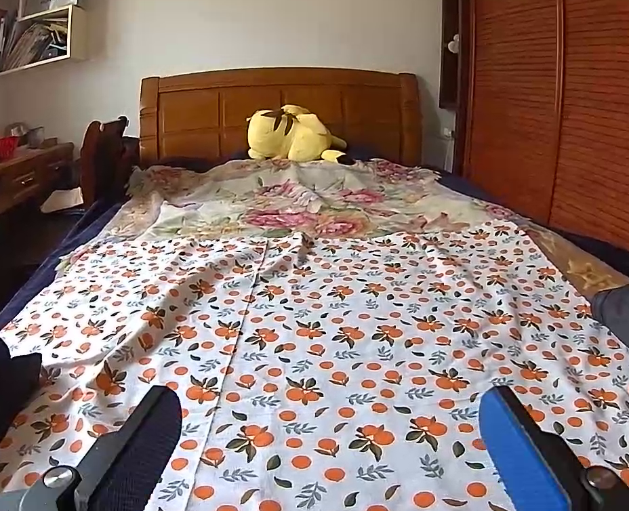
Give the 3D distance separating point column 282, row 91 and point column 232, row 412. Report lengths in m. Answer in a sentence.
The estimated distance from point column 232, row 412 to point column 282, row 91 is 1.803 m.
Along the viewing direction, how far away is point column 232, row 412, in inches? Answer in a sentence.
Point column 232, row 412 sits 18.5 in from the camera.
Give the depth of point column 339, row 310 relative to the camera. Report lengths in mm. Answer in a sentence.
Relative to the camera, point column 339, row 310 sits at a depth of 722 mm.
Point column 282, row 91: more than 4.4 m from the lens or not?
nope
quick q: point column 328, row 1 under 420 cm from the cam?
yep
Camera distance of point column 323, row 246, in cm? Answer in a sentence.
The depth of point column 323, row 246 is 102.1 cm.
